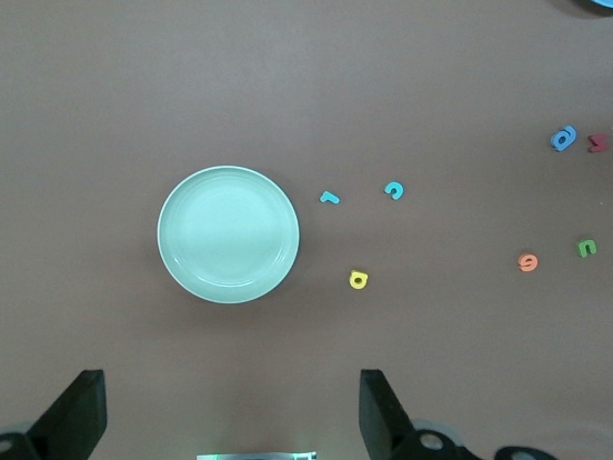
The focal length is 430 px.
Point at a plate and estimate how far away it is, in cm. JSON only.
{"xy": [229, 228], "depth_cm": 62.2}
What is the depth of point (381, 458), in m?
0.122
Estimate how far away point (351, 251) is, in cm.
63.5
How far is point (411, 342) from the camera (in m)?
0.662
